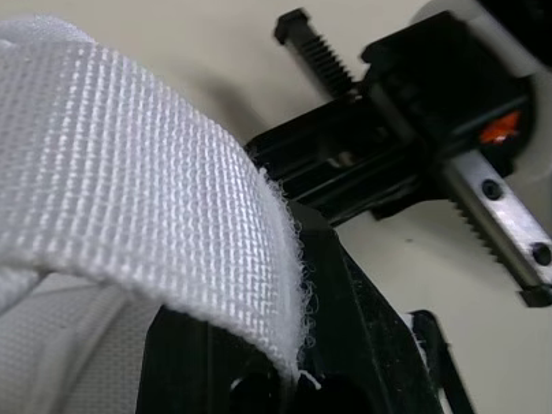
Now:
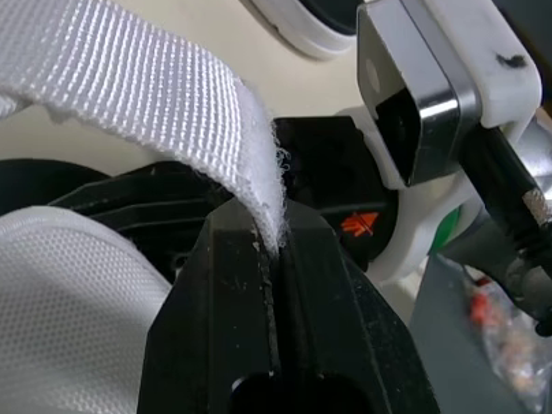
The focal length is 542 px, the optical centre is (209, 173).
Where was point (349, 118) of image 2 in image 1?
[447, 13]
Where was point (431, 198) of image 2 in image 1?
out of view
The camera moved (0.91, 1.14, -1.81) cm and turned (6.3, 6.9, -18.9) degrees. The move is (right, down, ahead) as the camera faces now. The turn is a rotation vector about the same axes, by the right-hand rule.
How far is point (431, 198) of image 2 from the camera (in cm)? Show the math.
Match in image 1: out of view, so can't triangulate
Estimated depth ≈ 16.2 cm
